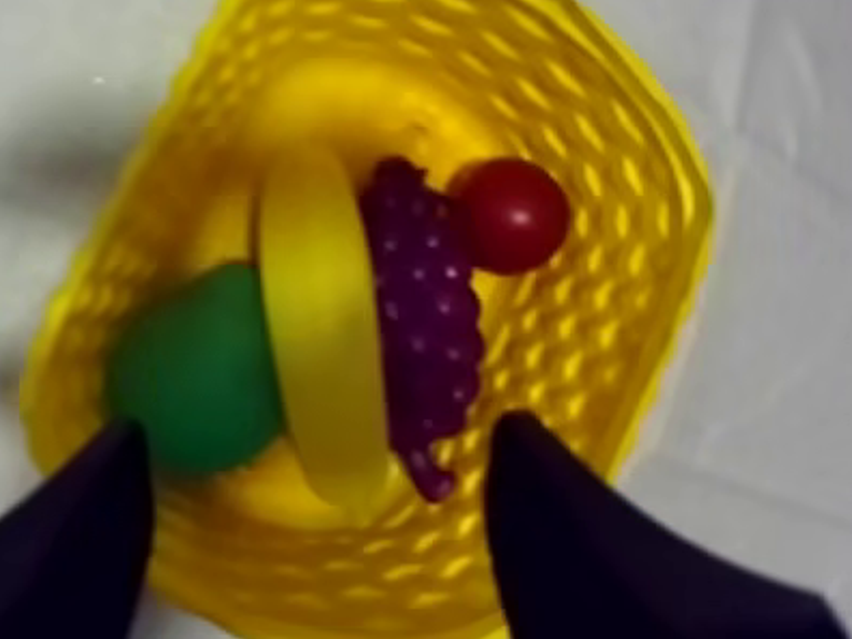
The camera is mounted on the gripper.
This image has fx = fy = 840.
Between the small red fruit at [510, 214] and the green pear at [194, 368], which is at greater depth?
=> the small red fruit
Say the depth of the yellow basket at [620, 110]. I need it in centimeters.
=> about 27.9 cm
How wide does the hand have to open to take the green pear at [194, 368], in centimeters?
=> about 5.6 cm
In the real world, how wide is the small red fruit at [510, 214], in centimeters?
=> about 4.2 cm
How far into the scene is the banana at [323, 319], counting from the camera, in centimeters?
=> about 26.0 cm
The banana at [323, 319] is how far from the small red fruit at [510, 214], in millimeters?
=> about 92 mm
